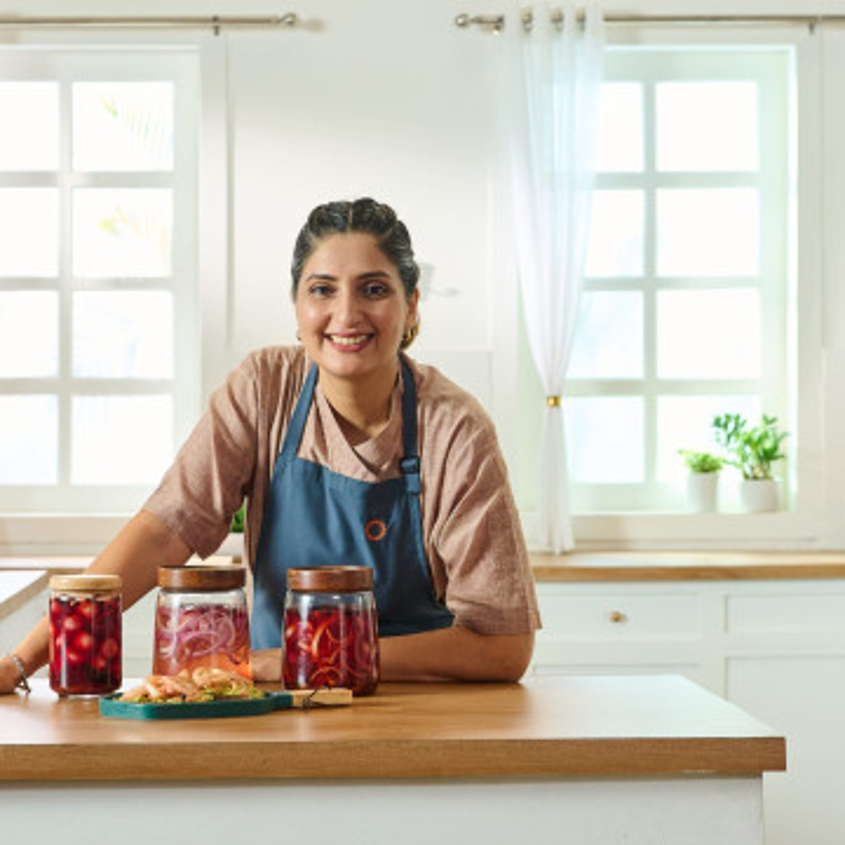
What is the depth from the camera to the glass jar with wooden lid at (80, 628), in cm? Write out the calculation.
Edge pixels: (85, 574), (85, 697)
True span across the view ≈ 13.9 cm
Apparent span = 697 - 574 = 123 px
Focal length ≈ 1490 px
Depth = focal length × true span / apparent span = 1490 × 13.9 / 123 = 168.4 cm
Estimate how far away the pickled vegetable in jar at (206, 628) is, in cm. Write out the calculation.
Edge pixels: (191, 564), (191, 672)
True span across the view ≈ 12.1 cm
Apparent span = 672 - 564 = 108 px
Depth = focal length × true span / apparent span = 1490 × 12.1 / 108 = 166.9 cm
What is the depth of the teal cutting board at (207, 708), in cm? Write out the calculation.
Edge pixels: (99, 709), (291, 704)
True span across the view ≈ 20.3 cm
Apparent span = √((291 - 99)² + (709 - 704)²) = 192 px
Depth = focal length × true span / apparent span = 1490 × 20.3 / 192 = 157.5 cm
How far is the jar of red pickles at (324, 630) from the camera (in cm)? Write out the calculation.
Edge pixels: (328, 565), (328, 691)
True span across the view ≈ 14.2 cm
Apparent span = 691 - 565 = 126 px
Depth = focal length × true span / apparent span = 1490 × 14.2 / 126 = 167.9 cm
